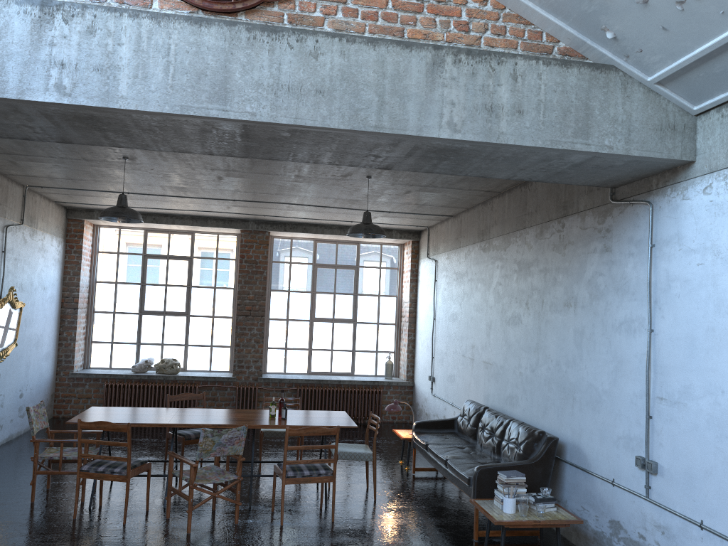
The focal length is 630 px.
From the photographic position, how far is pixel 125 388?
459 inches

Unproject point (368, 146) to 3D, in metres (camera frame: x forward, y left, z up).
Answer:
(4.74, -0.03, 0.95)

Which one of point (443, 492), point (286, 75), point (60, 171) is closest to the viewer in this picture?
point (286, 75)

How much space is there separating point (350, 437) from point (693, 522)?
23.1 ft

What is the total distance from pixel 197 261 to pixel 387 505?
24.4ft

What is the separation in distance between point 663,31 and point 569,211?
270 cm

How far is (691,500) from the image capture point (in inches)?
181

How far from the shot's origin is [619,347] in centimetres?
561

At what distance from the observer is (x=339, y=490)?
7706 millimetres

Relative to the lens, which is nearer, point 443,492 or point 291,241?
point 443,492

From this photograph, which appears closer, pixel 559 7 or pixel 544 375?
pixel 559 7

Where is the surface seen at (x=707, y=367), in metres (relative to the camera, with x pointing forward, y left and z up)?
(4.50, -2.45, -0.68)

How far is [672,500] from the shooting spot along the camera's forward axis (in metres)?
4.80

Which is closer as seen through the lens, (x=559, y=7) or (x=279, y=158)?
(x=559, y=7)

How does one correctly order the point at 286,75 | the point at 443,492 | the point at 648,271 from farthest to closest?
the point at 443,492 > the point at 648,271 > the point at 286,75

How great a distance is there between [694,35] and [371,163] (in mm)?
2461

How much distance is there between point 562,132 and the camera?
4.57 meters

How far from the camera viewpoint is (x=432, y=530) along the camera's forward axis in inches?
252

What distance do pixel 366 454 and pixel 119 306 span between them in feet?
24.3

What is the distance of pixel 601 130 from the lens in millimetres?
4624

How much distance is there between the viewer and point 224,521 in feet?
21.0

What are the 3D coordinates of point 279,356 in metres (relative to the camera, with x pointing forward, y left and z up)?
(13.15, 1.76, -1.74)

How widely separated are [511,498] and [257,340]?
24.8 ft
